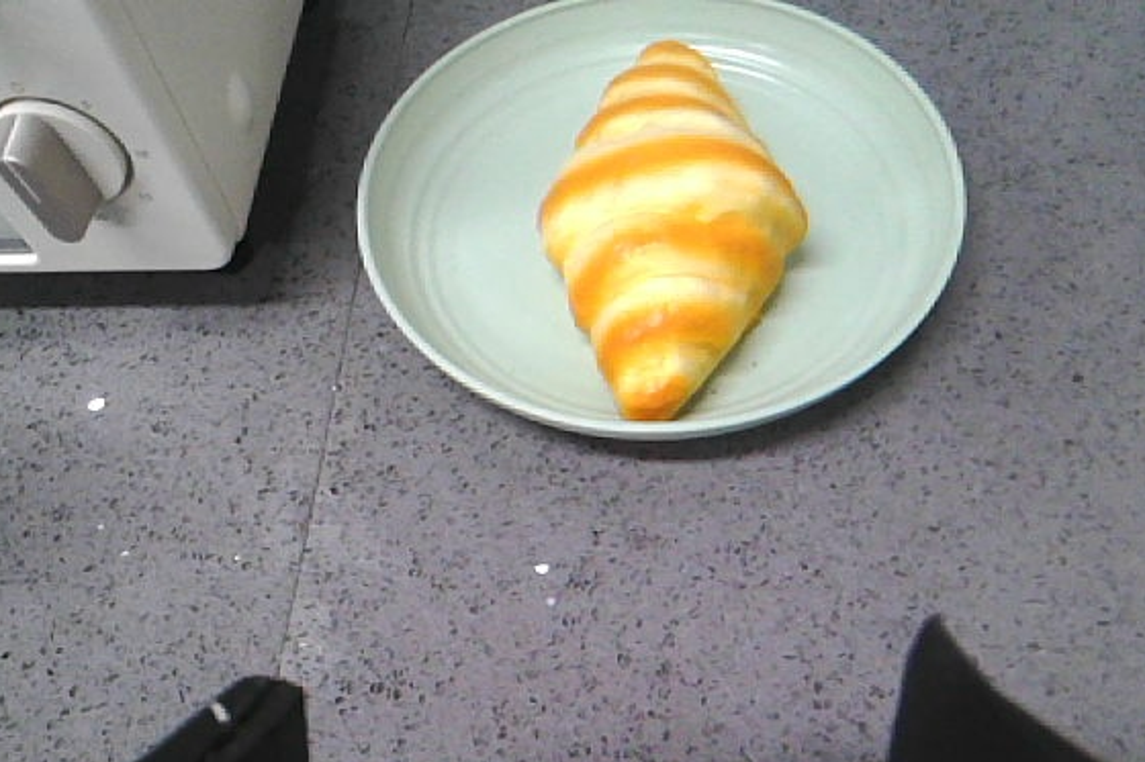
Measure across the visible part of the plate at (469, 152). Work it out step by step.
Actual size ≈ 19.2 cm
Edges: (358, 219), (964, 219)
Size in pixels = 964 - 358 = 606 px
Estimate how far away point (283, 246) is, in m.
0.37
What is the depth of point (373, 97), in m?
0.40
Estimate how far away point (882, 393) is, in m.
0.32
